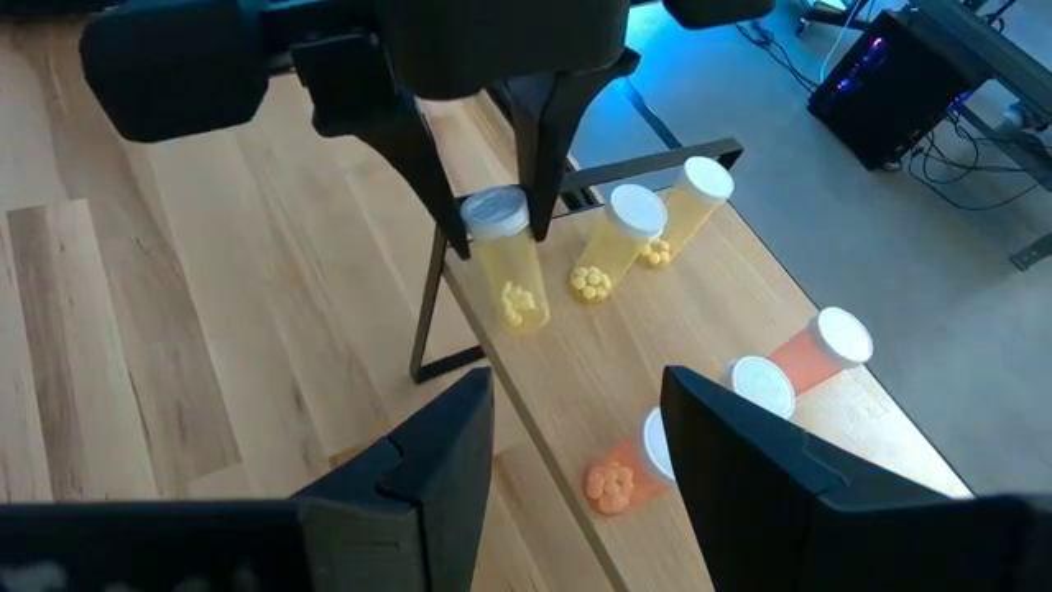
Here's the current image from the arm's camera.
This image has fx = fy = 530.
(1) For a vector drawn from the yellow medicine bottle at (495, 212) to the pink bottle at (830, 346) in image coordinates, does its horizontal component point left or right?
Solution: Right
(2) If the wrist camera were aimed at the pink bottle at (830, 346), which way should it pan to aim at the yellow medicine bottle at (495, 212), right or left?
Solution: Left
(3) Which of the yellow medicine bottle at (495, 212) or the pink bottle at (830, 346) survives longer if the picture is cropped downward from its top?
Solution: The pink bottle
